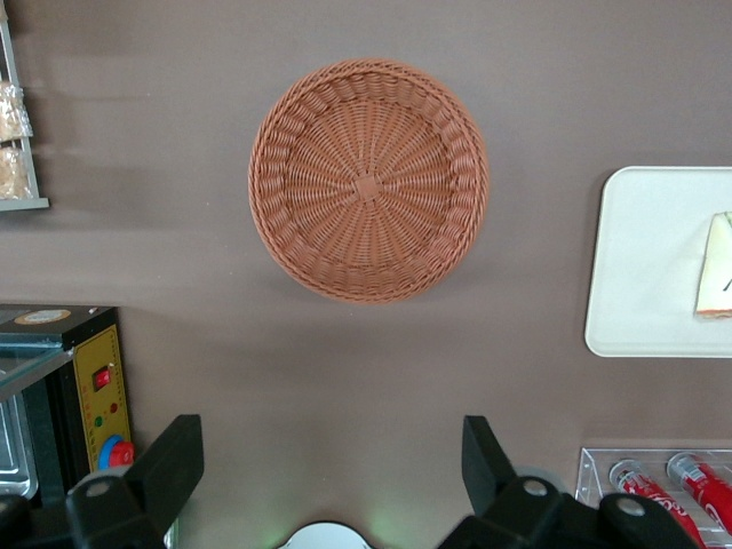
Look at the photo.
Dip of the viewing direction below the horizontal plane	77°
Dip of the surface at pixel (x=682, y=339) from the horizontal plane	0°
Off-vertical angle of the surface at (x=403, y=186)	90°
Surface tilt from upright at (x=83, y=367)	0°
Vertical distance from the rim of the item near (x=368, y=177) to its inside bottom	4.8cm
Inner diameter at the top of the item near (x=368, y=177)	27.8cm
